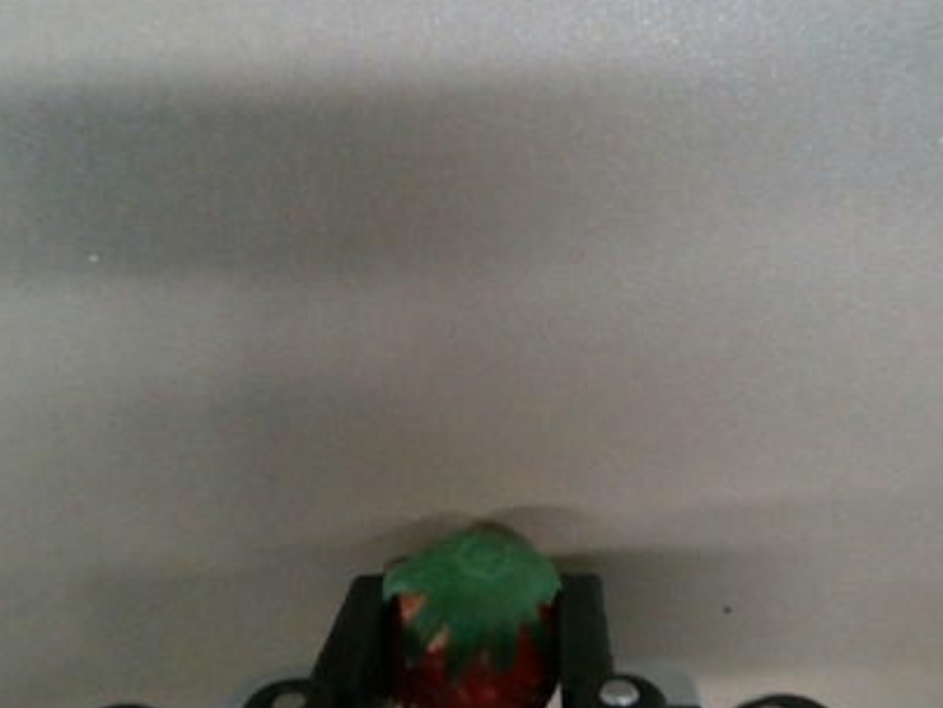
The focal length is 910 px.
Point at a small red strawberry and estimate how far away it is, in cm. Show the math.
Position in the image: (470, 648)
Opposite edges: (402, 632), (556, 632)
Apparent span = 556 - 402 = 154 px
Actual span ≈ 2.4 cm
Depth = focal length * actual span / apparent span = 910 * 2.4 / 154 = 14.2 cm
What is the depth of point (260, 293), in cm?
14.3
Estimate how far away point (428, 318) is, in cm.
14.5
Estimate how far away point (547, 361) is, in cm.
14.8
